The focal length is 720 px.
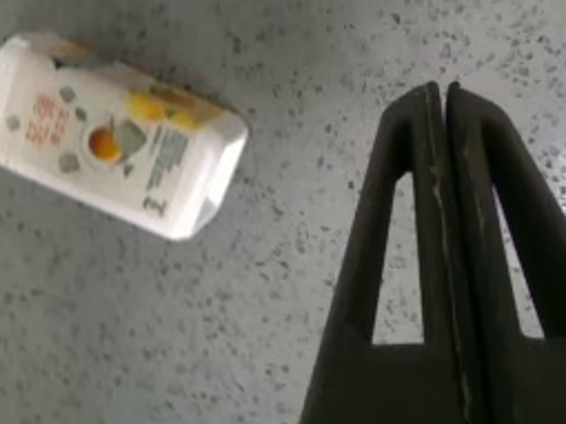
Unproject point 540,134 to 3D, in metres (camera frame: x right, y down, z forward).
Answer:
(0.095, -0.028, 0.252)

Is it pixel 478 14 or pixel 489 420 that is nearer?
pixel 489 420

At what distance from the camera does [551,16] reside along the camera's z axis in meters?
0.239

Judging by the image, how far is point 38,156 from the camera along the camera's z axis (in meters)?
0.247

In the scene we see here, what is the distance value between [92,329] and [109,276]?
2.5cm

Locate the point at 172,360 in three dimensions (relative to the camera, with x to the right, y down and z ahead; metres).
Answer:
(-0.043, 0.059, 0.306)

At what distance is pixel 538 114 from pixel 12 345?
0.231 meters

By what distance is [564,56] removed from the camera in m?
0.242

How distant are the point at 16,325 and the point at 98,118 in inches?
4.63

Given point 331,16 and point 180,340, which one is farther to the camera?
point 180,340

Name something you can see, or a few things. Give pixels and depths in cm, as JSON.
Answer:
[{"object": "carton", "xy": [107, 136], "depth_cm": 24.0}]

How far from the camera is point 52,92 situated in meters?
0.239

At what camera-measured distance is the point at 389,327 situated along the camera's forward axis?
0.284m

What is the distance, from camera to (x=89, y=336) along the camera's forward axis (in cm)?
31.0

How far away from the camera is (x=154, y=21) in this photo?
0.268 meters

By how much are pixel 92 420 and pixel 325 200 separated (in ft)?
0.454

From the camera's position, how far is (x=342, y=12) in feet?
0.831

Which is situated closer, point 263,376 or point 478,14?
point 478,14
